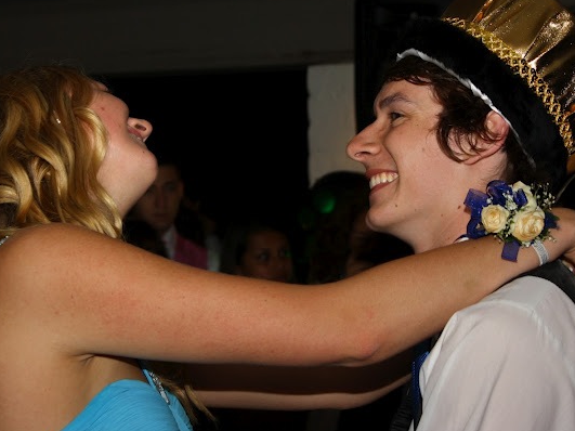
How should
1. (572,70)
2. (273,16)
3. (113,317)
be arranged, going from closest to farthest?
(113,317) → (572,70) → (273,16)

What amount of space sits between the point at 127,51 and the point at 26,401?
214 inches

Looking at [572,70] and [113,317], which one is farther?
[572,70]

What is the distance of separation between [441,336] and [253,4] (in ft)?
17.0

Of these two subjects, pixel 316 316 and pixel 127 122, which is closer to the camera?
pixel 316 316

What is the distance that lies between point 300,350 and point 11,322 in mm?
512

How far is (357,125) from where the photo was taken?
4246mm

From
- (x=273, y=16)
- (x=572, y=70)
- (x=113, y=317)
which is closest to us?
(x=113, y=317)

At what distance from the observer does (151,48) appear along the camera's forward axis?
673 cm

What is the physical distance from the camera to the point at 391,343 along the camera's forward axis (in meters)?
1.67

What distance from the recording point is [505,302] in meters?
1.68

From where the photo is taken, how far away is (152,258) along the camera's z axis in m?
1.63

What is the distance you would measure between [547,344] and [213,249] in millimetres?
4408

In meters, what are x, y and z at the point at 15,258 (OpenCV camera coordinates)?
(-0.48, 0.08, 1.60)

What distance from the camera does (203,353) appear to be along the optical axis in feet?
5.28

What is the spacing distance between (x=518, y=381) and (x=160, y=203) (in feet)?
12.5

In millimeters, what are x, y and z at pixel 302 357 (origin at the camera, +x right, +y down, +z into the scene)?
(27, 255, 1636)

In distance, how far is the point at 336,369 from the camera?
2.29 m

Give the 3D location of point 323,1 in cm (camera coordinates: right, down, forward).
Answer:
(25, -148, 634)

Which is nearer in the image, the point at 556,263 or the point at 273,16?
the point at 556,263

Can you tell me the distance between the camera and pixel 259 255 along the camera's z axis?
16.6 ft

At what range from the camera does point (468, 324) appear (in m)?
1.64

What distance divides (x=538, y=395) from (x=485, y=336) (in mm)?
134
